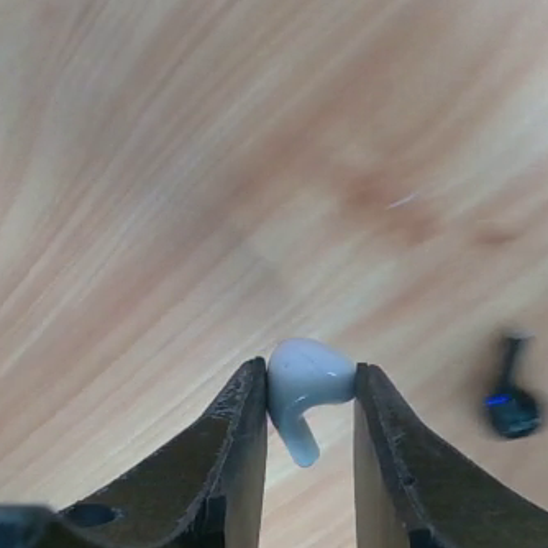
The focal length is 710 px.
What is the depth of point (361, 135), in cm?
18.5
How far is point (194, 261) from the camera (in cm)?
20.3
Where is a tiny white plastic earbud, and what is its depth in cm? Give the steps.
Location: (307, 368)
Edges: (278, 432), (329, 347)
Size in the image = sqrt((329 - 278)^2 + (432 - 347)^2) = 99 px
Physical size: about 2.0 cm
Depth = focal length * physical size / size in the image = 710 * 2.0 / 99 = 14.3 cm
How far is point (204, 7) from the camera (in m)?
0.177
